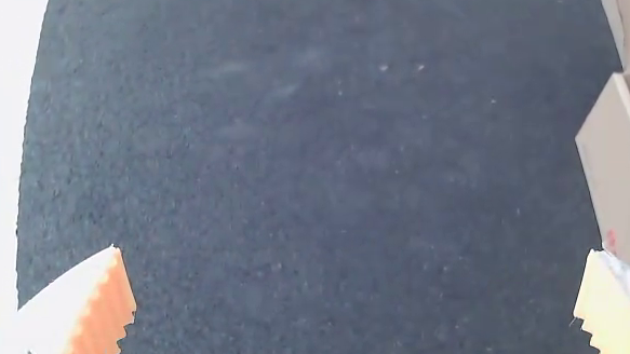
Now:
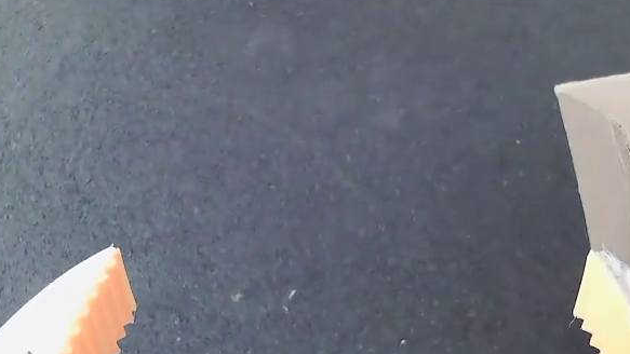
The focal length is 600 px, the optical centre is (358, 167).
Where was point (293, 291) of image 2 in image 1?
[421, 65]
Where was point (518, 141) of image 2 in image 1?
[559, 0]
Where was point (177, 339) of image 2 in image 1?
[339, 92]
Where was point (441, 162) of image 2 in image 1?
[512, 5]
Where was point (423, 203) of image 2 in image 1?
[502, 24]
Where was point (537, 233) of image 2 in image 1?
[575, 49]
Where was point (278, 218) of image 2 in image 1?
[411, 25]
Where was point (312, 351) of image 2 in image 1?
[433, 100]
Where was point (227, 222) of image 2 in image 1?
[377, 26]
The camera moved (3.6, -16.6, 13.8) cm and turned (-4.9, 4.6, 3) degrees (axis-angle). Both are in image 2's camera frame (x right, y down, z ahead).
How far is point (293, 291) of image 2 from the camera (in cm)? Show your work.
Match in image 1: (421, 65)
Lens distortion: small
Without the rotation = (421, 65) rotated by (4.9, -4.6, -3) degrees = (366, 10)
Shift in y = 10 - 291 = -281 px
Pixels from centre = 10 - 167 = -157 px
Depth = (focal length * move down - pixels from centre * move ahead) / shift = (600 * (-16.6) - (-157) * 13.8) / (-281) = (-9960 - (-2166.6)) / (-281) = -7793.4 / (-281) = 27.7 cm
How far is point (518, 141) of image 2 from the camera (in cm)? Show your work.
Match in image 1: (559, 0)
Lens distortion: too large to triangulate
Depth by eye: about 29.7 cm
